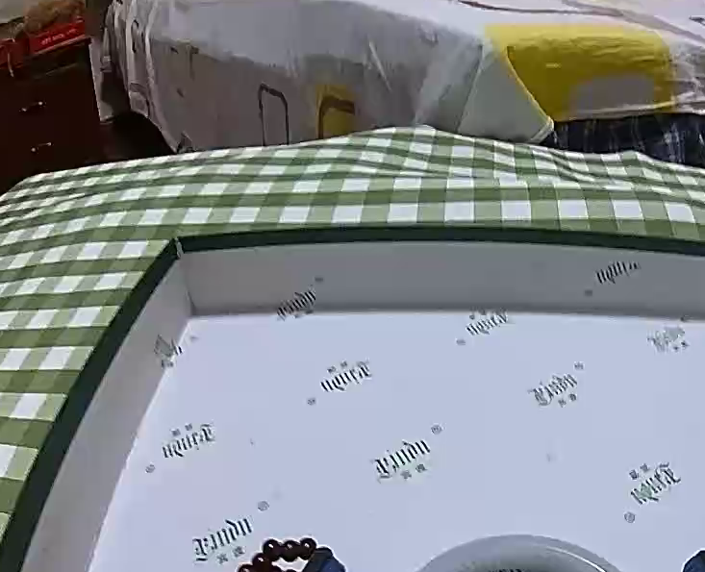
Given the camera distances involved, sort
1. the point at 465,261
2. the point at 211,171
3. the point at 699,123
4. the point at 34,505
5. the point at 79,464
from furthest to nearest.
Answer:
the point at 699,123 → the point at 211,171 → the point at 465,261 → the point at 79,464 → the point at 34,505

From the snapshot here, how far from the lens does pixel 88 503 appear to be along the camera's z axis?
16.1 cm

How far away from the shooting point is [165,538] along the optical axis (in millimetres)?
159

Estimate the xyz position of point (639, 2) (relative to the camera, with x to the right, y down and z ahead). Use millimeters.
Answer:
(454, -531, 881)

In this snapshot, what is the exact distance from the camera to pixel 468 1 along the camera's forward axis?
1.948 ft

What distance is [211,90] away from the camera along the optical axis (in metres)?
1.024

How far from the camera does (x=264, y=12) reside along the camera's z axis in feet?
2.562

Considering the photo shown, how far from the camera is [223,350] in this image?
0.228 metres

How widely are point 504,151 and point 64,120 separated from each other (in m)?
1.882

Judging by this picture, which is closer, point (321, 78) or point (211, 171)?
point (211, 171)

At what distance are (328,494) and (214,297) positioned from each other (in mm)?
111

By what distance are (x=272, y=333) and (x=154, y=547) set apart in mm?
98

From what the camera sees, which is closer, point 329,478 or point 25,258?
point 329,478

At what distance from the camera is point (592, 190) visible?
0.300 meters

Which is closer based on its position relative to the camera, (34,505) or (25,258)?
(34,505)

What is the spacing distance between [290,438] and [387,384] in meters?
0.039

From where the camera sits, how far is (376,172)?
355 mm

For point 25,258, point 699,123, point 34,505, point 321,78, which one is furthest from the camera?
point 321,78

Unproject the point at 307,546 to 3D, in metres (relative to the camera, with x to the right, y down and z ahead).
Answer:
(-0.014, 0.064, 0.140)

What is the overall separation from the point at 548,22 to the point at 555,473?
0.463 meters

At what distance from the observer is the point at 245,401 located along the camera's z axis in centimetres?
20.3

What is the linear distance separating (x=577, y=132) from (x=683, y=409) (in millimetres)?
369

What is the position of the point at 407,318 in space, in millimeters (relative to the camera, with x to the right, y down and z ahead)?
(21, 13, 232)
